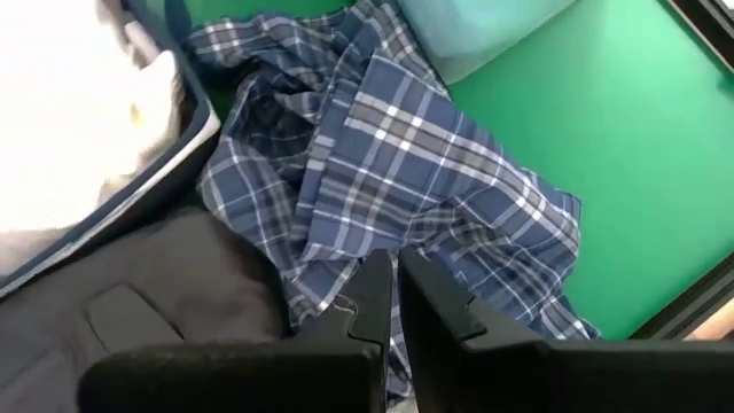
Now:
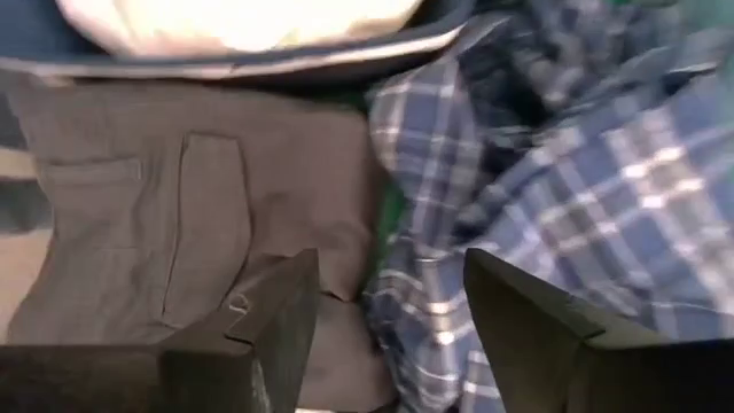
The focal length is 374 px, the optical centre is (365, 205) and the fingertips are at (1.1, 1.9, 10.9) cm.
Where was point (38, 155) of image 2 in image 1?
out of view
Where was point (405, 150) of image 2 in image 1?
[235, 215]
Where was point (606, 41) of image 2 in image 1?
[320, 57]
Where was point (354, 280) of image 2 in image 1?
[274, 323]
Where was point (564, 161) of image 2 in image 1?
[331, 158]
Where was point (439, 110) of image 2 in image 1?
[241, 173]
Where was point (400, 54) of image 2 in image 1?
[186, 157]
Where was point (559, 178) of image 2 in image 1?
[337, 170]
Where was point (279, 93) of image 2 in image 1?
[127, 232]
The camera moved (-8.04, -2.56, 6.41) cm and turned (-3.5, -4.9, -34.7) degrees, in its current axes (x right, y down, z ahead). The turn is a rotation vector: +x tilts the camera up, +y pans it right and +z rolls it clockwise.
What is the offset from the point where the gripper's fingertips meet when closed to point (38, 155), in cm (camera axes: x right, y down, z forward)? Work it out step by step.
Match in image 1: out of view, so can't triangulate
Depth by eye: about 23.0 cm
Right of the camera: about -20.4 cm
Down from the camera: about -3.1 cm
From the fingertips = (right, down, depth) - fingertips = (-20.4, -3.1, 23.0) - (1.1, 1.9, 10.9) = (-21.5, -5.0, 12.1) cm
Between the fingers? no
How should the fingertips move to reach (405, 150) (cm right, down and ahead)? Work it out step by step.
Match in image 1: (235, 215)
Lens distortion: small
With the camera's turn undone = (235, 215) rotated by (3.5, 4.9, 34.7) degrees = (291, 128)
Disparity in x = 291 - 405 = -114 px
Pixels from centre = 291 - 365 = -74 px
Depth = (focal length * move right - pixels from centre * move ahead) / disparity = (374 * (-8.04) - (-74) * 6.41) / (-114) = (-3006.96 - (-474.34)) / (-114) = -2532.62 / (-114) = 22.2 cm
Right of the camera = (x - centre x) * depth / focal length = (405 - 365) * 22.2 / 374 = 2.4 cm
Down from the camera = (y - centre y) * depth / focal length = (150 - 205) * 22.2 / 374 = -3.3 cm
From the fingertips = (right, down, depth) - fingertips = (2.4, -3.3, 22.2) - (1.1, 1.9, 10.9) = (1.3, -5.2, 11.3) cm
Between the fingers? no
